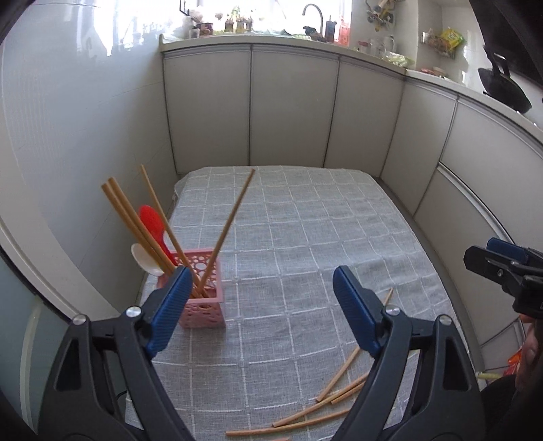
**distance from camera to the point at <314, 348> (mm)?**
I'd estimate 236 millimetres.

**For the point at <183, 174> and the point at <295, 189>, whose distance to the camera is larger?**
The farther one is the point at <183, 174>.

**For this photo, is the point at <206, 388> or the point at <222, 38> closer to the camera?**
Looks like the point at <206, 388>.

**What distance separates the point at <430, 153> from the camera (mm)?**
The depth is 656 millimetres.

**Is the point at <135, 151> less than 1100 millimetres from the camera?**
Yes.

